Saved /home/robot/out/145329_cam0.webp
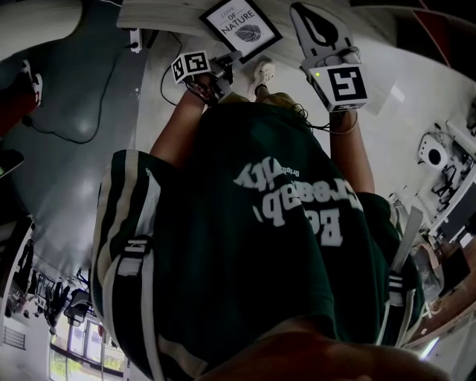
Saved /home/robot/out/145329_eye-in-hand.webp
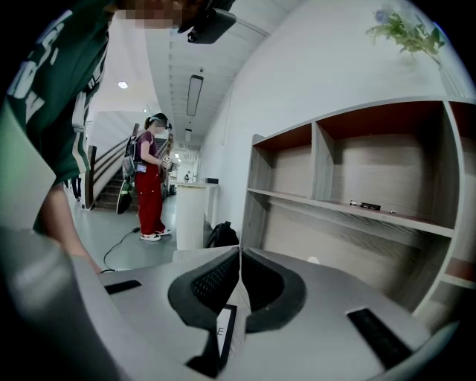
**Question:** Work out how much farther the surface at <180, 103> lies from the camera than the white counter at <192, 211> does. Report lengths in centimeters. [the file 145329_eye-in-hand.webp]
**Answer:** It's 102.8 cm farther away.

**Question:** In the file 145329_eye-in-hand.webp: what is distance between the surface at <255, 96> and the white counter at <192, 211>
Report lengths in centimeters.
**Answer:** Estimated: 122.4 cm.

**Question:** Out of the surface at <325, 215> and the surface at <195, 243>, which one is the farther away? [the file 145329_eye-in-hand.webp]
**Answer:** I'd go with the surface at <195, 243>.

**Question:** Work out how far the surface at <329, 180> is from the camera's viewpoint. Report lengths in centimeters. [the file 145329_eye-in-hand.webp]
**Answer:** It's about 28.7 cm away.

